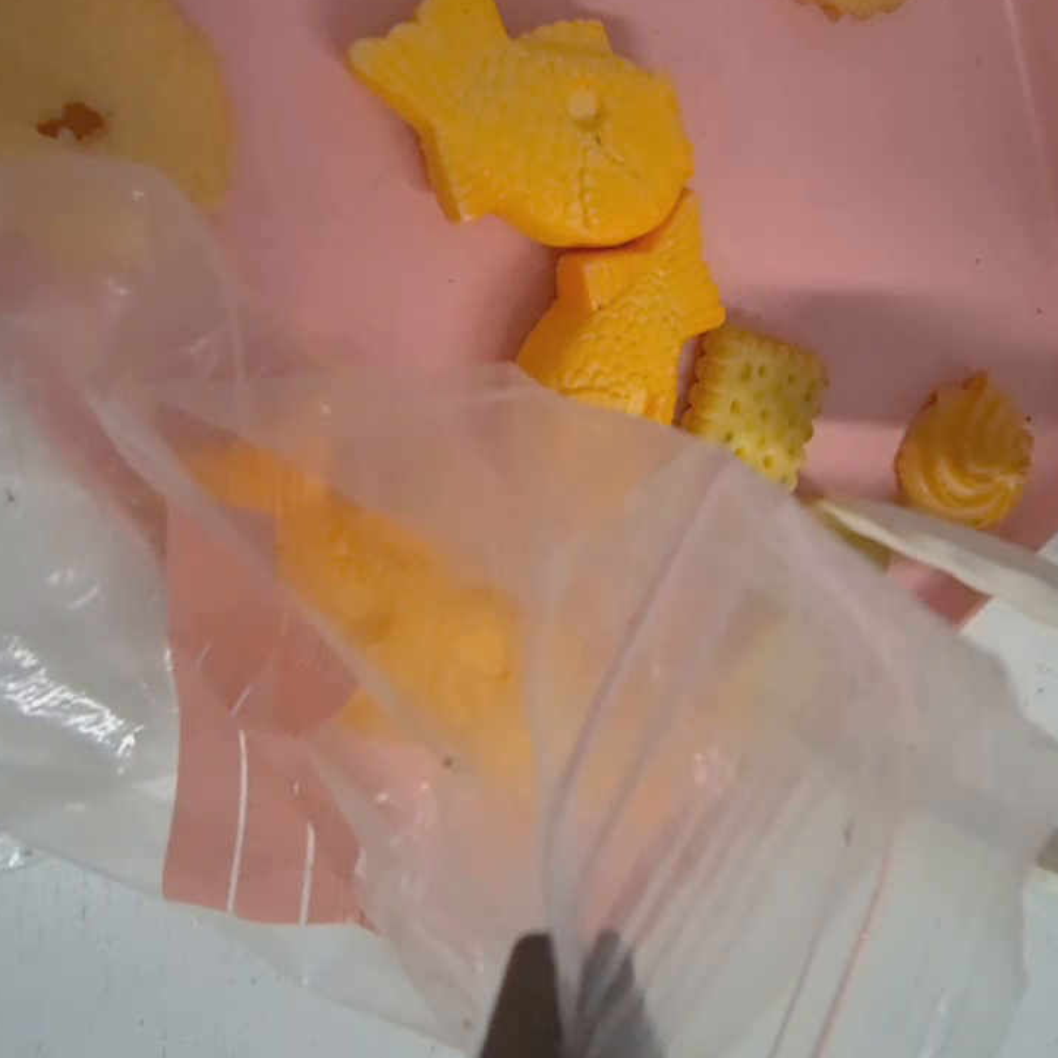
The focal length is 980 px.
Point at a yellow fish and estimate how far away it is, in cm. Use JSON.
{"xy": [548, 132], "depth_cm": 17.2}
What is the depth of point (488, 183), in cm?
17.1
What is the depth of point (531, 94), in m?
0.170
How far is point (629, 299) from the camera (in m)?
0.187
